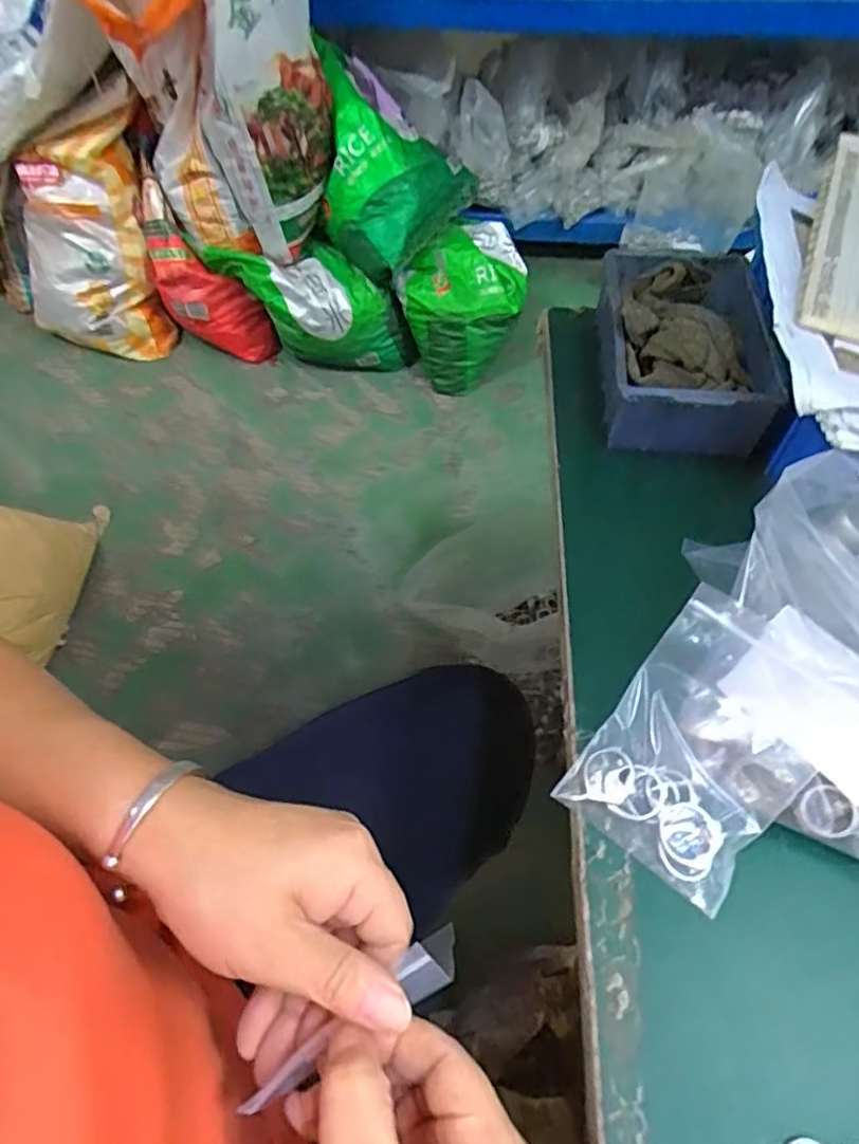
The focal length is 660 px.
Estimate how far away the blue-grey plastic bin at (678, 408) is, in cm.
42.0
